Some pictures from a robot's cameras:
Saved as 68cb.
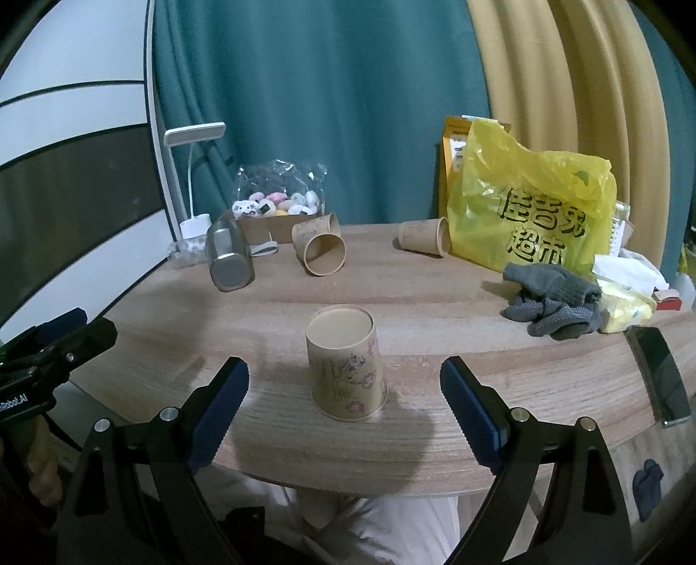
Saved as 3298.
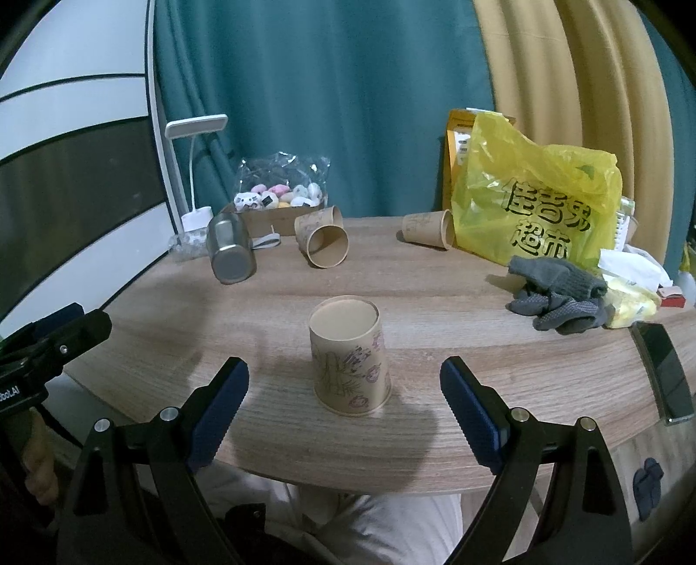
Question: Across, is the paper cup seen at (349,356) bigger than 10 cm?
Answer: No

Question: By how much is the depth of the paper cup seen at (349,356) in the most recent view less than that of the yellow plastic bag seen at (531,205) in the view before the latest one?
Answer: 16.6 cm

